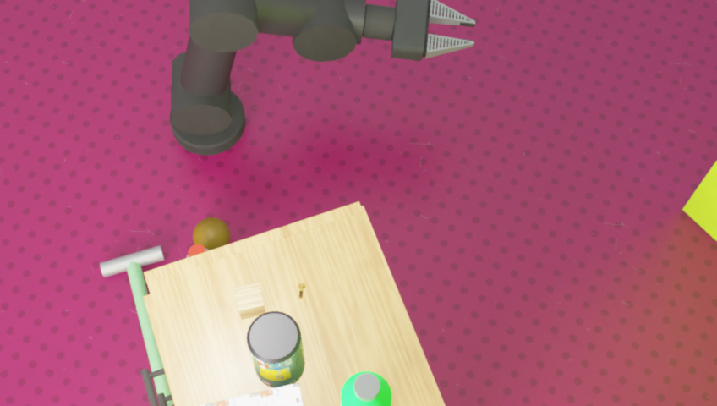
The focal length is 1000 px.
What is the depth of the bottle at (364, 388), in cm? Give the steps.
True size ≈ 5.6 cm
Edge pixels: (342, 388), (390, 388)
Size in pixels = 390 - 342 = 48 px
Depth = focal length · true size / size in pixels = 1000 · 5.6 / 48 = 116.7 cm
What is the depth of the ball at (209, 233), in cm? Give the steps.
True size ≈ 6.4 cm
Edge pixels: (193, 239), (227, 228)
Size in pixels = √((227 - 193)² + (239 - 228)²) = 36 px
Depth = focal length · true size / size in pixels = 1000 · 6.4 / 36 = 177.8 cm
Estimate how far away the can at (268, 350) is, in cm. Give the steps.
True size ≈ 6.3 cm
Edge pixels: (251, 355), (301, 342)
Size in pixels = √((301 - 251)² + (355 - 342)²) = 52 px
Depth = focal length · true size / size in pixels = 1000 · 6.3 / 52 = 121.2 cm
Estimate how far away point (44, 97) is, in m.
1.958
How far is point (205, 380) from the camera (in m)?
1.310
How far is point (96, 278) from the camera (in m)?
1.797
